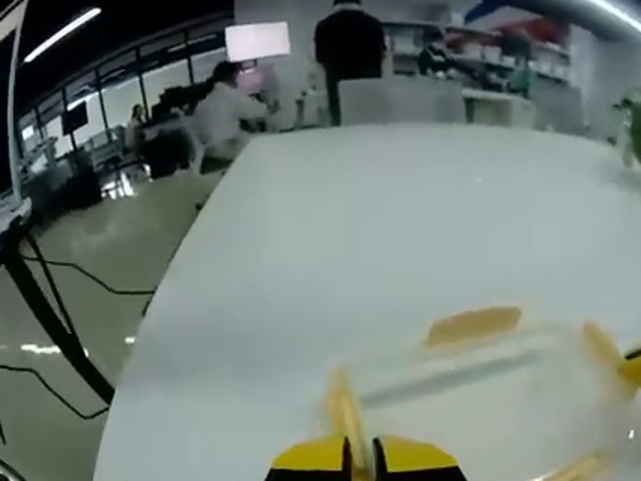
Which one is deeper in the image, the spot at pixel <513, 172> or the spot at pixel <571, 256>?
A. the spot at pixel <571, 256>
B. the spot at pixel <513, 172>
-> B. the spot at pixel <513, 172>
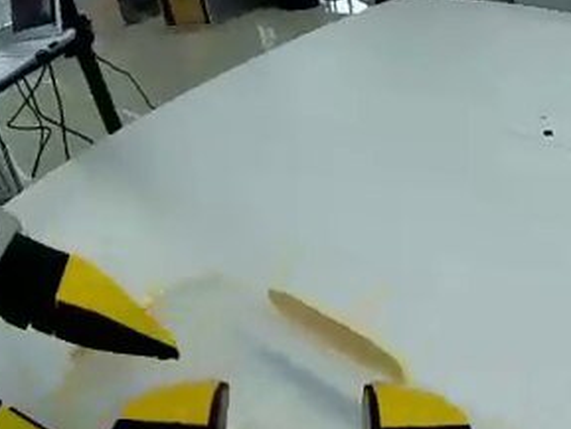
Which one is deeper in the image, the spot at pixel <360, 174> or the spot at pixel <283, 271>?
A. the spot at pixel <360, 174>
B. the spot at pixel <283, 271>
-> A. the spot at pixel <360, 174>
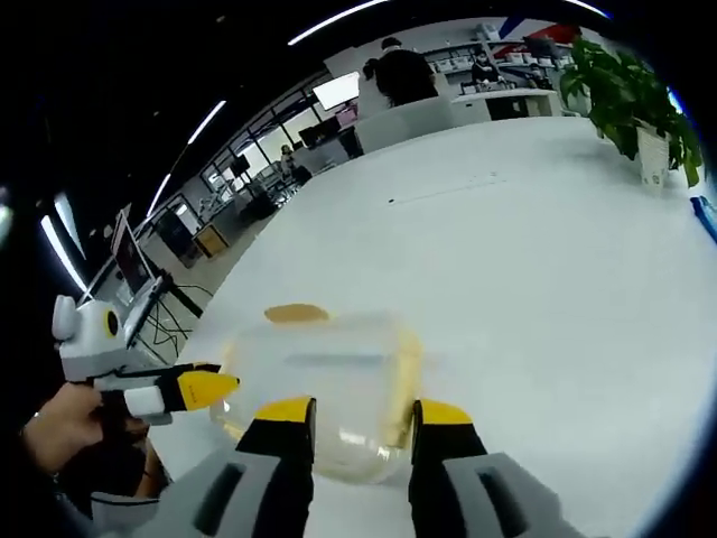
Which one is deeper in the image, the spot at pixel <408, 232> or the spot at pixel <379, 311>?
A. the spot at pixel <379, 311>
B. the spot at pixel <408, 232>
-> B. the spot at pixel <408, 232>
